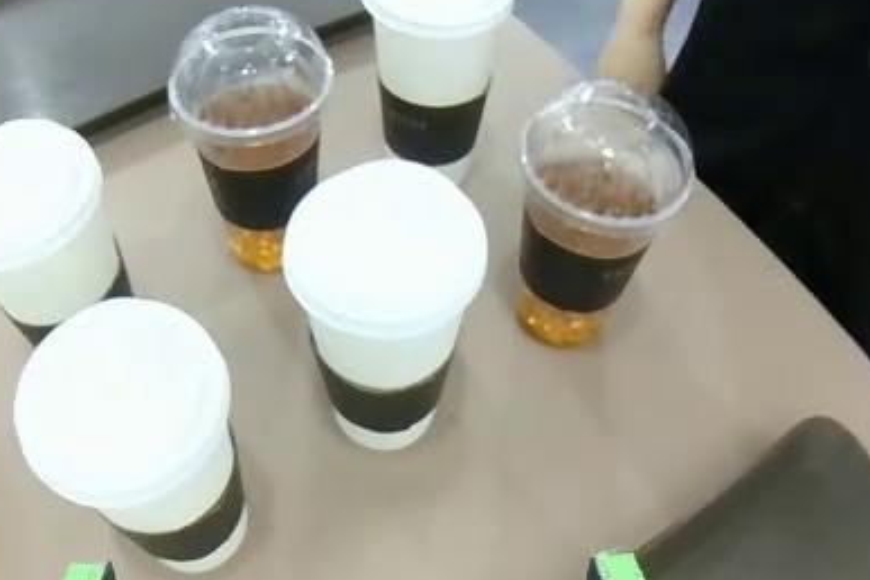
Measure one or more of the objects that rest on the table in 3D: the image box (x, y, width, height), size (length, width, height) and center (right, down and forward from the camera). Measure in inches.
white paper cup: [13, 299, 234, 274], [3.4, 3.2, 6.6], [-5.0, 3.4, 14.3] in
white paper cup: [283, 160, 205, 290], [3.3, 3.2, 6.7], [-1.1, 1.0, 16.2] in
clear plastic cup: [517, 81, 178, 265], [3.2, 2.6, 6.8], [3.3, -1.0, 17.9] in

